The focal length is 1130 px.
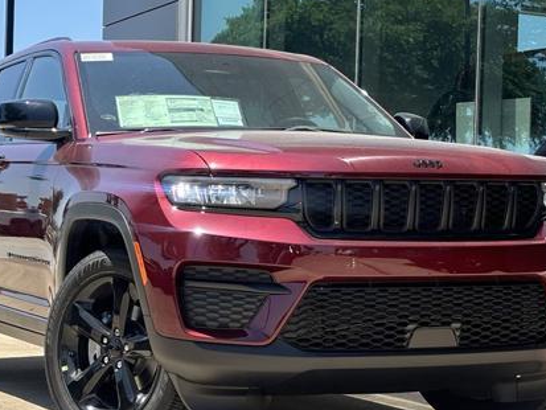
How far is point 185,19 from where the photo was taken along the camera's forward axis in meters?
16.2

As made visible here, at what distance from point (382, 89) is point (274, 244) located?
8.49 metres

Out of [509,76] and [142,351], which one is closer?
[142,351]

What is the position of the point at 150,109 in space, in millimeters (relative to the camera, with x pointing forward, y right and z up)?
(5446, -594, 463)

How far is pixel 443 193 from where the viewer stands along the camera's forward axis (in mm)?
4439

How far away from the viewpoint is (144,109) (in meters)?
5.45

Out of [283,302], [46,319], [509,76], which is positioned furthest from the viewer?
[509,76]

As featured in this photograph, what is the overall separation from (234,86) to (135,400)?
6.04 feet

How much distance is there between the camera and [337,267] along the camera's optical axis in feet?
13.7

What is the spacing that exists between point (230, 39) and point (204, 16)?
2.60 feet

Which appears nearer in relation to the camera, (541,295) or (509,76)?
(541,295)

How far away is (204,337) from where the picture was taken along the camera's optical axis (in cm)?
420

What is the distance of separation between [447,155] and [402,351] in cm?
82

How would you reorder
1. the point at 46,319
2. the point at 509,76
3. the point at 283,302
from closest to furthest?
1. the point at 283,302
2. the point at 46,319
3. the point at 509,76

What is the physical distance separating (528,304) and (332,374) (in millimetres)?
886

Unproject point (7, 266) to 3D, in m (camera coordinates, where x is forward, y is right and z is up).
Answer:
(5.96, -1.41, -0.33)

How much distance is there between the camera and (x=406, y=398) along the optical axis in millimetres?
6697

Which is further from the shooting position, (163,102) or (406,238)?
(163,102)

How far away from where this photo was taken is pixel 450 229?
175 inches

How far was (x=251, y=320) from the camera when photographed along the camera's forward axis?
4181 mm

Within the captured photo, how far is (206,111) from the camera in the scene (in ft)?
18.1

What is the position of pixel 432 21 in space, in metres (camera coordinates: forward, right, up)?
(11.61, 1.64, 1.88)

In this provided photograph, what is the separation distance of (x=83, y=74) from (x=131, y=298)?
1439 mm
